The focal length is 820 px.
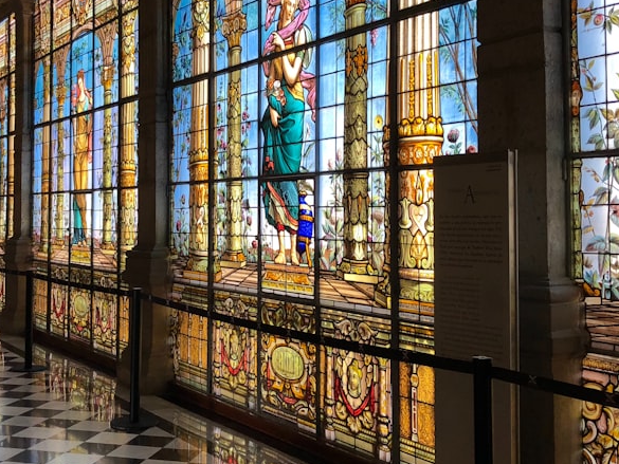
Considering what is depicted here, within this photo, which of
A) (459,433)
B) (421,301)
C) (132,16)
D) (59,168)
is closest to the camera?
(459,433)

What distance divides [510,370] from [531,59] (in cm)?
170

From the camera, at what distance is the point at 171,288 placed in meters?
8.54

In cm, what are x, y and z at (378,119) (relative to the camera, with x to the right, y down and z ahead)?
(48, -79, 575)

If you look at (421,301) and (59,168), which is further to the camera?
(59,168)

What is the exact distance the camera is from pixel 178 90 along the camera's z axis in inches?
332

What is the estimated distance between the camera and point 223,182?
761 cm

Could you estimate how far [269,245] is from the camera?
6909 millimetres

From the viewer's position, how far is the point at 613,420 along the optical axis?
4319 mm

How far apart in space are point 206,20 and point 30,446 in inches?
166

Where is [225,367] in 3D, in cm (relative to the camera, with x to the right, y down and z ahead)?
(-78, 125, 764)

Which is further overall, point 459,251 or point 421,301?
point 421,301

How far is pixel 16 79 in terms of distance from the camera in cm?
1276

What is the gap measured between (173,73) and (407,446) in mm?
4779

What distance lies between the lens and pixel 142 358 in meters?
8.52

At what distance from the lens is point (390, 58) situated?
5.62 metres

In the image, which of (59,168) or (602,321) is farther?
(59,168)

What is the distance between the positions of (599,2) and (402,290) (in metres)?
2.20

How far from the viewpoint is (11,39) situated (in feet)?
44.7

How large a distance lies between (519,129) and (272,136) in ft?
9.07

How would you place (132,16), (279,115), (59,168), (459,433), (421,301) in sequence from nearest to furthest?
1. (459,433)
2. (421,301)
3. (279,115)
4. (132,16)
5. (59,168)

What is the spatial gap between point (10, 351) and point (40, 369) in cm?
153

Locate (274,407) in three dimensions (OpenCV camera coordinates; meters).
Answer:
(-0.30, 1.46, 6.92)
